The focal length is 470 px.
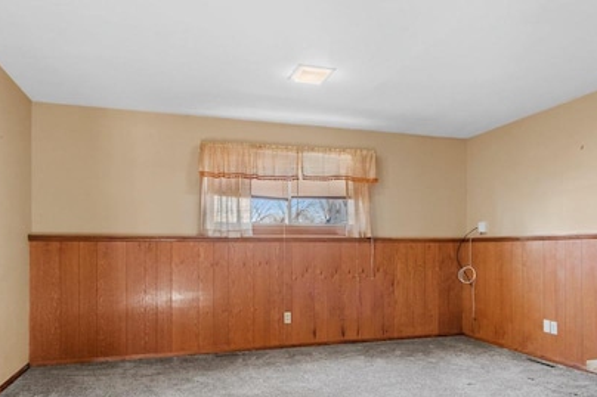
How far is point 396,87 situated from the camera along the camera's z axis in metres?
3.88

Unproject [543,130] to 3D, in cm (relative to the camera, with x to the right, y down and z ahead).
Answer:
(228, -62, 438)

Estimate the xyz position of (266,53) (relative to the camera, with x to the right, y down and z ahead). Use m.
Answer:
(-0.21, -0.95, 3.25)

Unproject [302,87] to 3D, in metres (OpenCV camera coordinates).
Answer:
(0.04, -0.88, 3.88)

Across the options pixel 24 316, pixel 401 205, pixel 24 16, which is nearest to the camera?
pixel 24 16

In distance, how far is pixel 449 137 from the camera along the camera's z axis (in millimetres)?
5474

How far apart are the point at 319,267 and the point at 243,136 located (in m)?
1.53

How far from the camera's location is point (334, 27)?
2.88 metres

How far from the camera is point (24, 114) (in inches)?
162

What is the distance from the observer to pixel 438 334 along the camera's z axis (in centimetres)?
511

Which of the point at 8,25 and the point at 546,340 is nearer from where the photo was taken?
the point at 8,25

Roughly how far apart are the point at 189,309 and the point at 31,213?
5.27 feet

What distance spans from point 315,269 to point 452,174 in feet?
6.59

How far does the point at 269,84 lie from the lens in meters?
3.83

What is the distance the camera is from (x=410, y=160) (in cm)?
529

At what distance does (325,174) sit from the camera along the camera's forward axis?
4.87 m

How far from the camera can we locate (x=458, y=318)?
5.20 m

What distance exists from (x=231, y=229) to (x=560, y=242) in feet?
9.82

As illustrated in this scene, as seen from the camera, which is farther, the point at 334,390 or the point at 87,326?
the point at 87,326

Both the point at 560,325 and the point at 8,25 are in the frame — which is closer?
the point at 8,25

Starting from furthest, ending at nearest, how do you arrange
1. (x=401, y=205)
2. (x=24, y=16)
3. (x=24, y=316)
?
(x=401, y=205), (x=24, y=316), (x=24, y=16)

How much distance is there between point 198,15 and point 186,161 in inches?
80.1

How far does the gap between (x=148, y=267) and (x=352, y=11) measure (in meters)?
2.90
